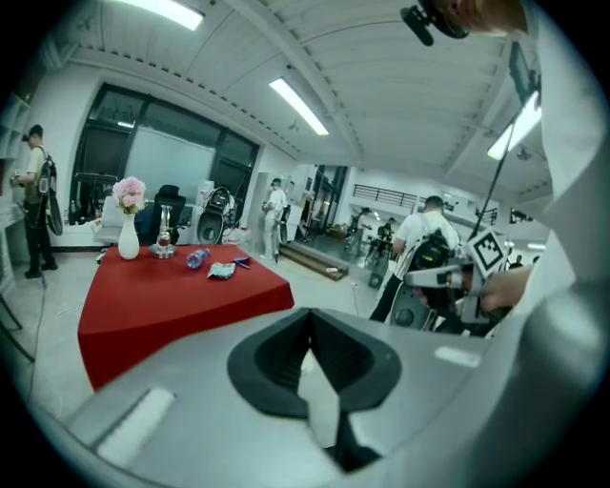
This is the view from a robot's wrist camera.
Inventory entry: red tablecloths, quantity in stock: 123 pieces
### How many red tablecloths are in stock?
There are 123 pieces in stock.

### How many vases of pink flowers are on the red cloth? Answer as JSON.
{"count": 1}

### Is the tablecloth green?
No, it's red.

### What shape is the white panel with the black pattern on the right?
Square, tilted like a diamond

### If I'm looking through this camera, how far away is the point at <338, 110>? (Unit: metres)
~1.68 metres

